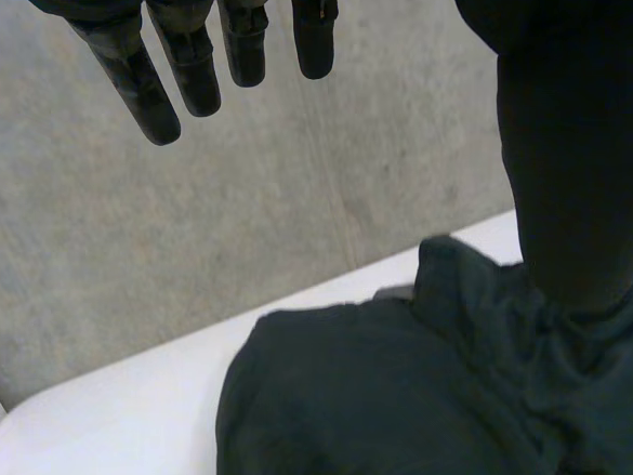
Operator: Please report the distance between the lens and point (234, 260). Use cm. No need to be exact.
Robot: 68
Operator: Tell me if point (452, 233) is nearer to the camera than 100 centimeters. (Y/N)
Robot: Y.
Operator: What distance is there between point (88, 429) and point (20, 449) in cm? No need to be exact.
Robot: 8
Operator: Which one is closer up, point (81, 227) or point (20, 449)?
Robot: point (20, 449)
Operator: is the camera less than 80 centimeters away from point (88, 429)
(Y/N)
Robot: Y.
